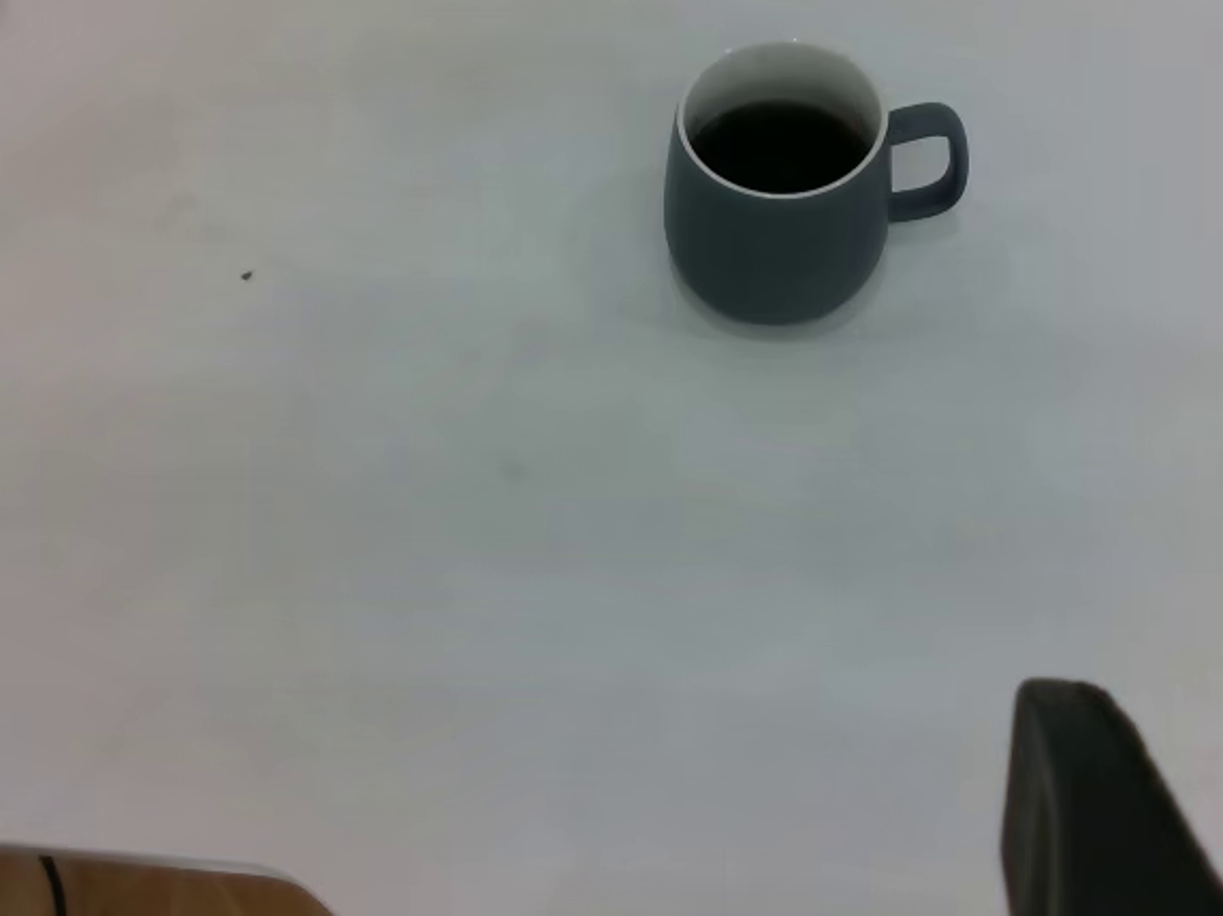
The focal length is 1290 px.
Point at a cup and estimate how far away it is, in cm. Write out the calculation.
Position in the image: (780, 116)
Edge pixels: (679, 272), (878, 94)
Apparent size = √((878 - 679)² + (272 - 94)²) = 267 px
Actual size ≈ 11.0 cm
Depth = focal length × actual size / apparent size = 1290 × 11.0 / 267 = 53.1 cm
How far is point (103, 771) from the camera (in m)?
0.47
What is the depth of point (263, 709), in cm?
48.5
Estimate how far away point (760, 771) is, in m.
0.47
